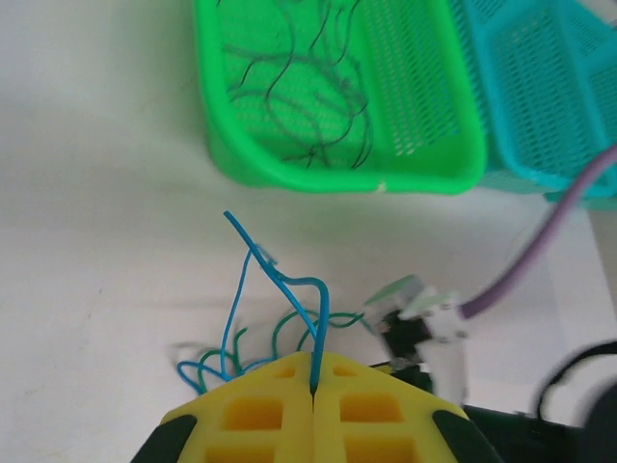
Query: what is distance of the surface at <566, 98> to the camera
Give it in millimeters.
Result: 526
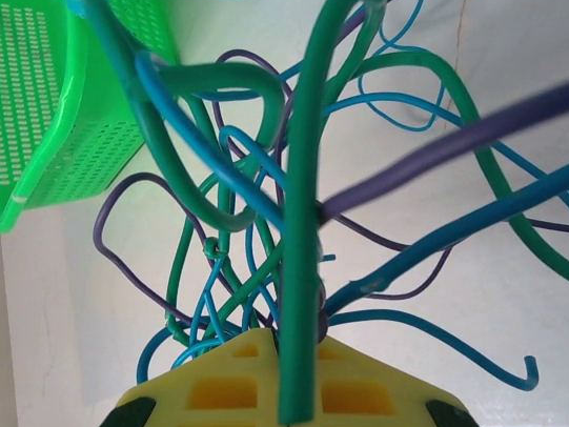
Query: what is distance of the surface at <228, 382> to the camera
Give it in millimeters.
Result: 72
